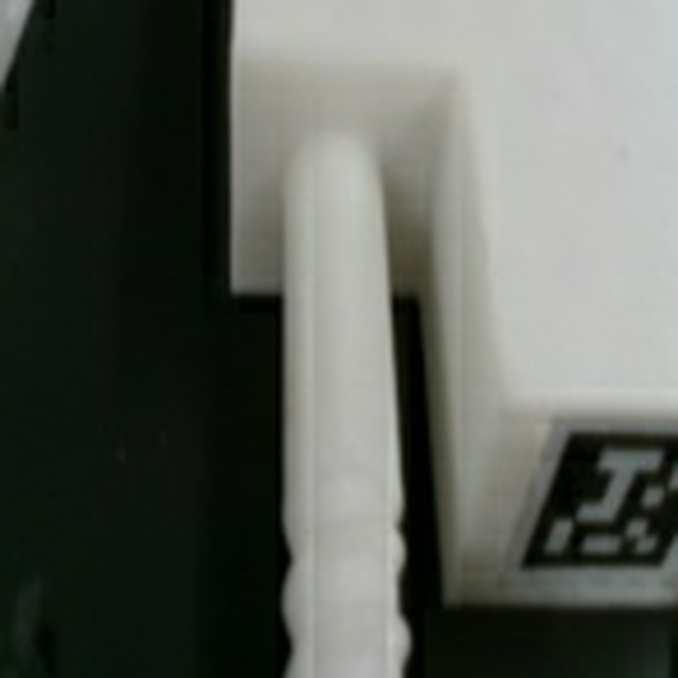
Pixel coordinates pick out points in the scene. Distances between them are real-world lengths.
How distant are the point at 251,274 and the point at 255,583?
2.8cm

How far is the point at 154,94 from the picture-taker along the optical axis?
130 millimetres

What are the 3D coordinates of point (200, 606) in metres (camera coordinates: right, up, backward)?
(-0.019, -0.020, -0.099)

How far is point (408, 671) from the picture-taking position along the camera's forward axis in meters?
0.100

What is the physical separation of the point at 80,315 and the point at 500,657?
0.224 feet

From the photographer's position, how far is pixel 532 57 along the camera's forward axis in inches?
3.88

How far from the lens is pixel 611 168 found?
93mm

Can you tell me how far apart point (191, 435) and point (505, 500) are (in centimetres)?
4.6

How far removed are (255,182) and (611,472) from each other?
0.171ft

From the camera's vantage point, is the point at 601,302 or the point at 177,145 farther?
the point at 177,145

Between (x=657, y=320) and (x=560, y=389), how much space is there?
0.014 metres

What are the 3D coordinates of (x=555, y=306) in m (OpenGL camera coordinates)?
(0.025, 0.002, -0.085)

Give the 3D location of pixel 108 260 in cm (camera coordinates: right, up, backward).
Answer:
(-3.7, 0.7, -11.7)

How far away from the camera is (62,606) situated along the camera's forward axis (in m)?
0.097

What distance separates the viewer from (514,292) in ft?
0.279

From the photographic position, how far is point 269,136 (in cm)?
10.1

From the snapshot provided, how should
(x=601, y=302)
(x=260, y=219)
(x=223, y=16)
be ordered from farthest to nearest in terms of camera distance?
1. (x=223, y=16)
2. (x=260, y=219)
3. (x=601, y=302)

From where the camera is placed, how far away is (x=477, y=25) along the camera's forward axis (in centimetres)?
10.0

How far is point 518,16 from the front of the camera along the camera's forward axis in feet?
0.332

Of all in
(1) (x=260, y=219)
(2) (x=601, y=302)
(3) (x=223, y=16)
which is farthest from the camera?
(3) (x=223, y=16)

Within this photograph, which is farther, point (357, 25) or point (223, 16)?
point (223, 16)

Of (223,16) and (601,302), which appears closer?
(601,302)

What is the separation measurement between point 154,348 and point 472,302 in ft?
0.164
